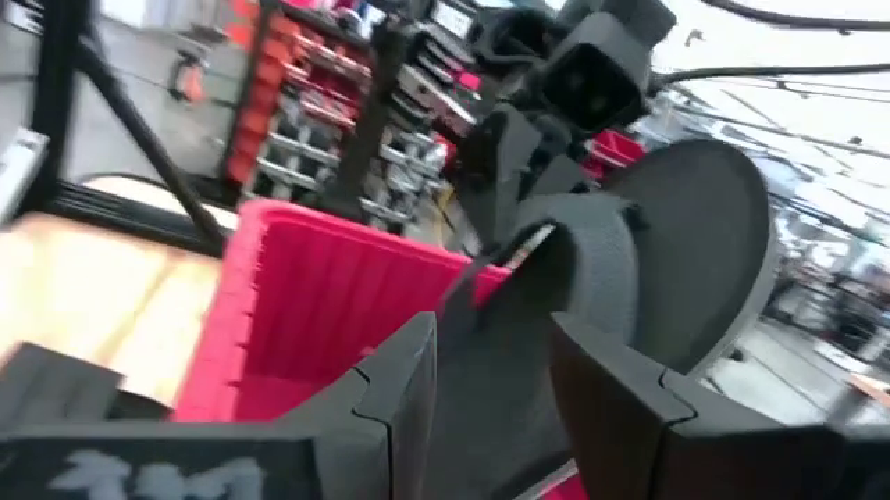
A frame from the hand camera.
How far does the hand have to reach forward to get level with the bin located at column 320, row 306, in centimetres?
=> 33.7 cm
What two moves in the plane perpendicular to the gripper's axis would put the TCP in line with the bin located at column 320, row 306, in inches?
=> 5.8 in left; 6.6 in down
